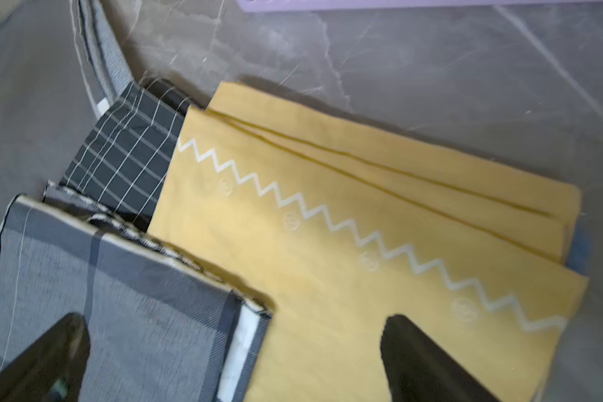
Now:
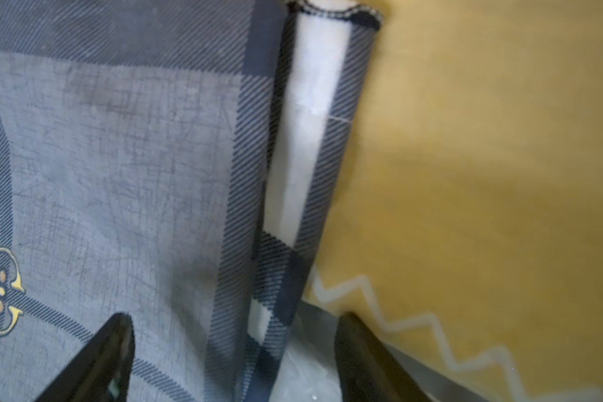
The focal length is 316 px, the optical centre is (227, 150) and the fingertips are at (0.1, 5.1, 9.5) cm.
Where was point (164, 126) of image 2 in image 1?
[181, 340]
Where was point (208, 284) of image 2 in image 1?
out of view
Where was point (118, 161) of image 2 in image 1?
[156, 348]
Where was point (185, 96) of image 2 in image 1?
[193, 331]
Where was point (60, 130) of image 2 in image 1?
[128, 322]
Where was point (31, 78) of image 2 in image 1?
[121, 294]
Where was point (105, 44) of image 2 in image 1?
[161, 291]
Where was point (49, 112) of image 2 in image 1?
[125, 312]
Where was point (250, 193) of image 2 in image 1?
[213, 380]
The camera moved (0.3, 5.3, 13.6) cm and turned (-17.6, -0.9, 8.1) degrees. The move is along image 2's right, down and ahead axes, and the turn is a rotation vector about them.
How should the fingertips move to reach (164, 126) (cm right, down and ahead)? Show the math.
Same point in image 1: (181, 340)
Lens distortion: small, but non-square pixels can throw off triangulation
Depth ≈ 8.8 cm
Right of the camera = (x − centre x) × depth / focal length = (164 − 227) × 8.8 / 316 = -1.8 cm
Down from the camera = (y − centre y) × depth / focal length = (126 − 150) × 8.8 / 316 = -0.7 cm
From the fingertips = (right, down, depth) − fingertips = (-1.8, -0.7, 8.8) − (0.1, 5.1, 9.5) = (-1.9, -5.8, -0.7) cm
Is that point where the fingertips would close? no
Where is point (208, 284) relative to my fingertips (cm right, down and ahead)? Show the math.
Same point in image 1: out of view, so can't triangulate
Depth ≈ 9.4 cm
Right of the camera ≈ -0.6 cm
Down from the camera ≈ 3.7 cm
From the fingertips = (right, down, depth) − fingertips = (-0.6, 3.7, 9.4) − (0.1, 5.1, 9.5) = (-0.7, -1.4, -0.1) cm
Is that point where the fingertips would close? maybe
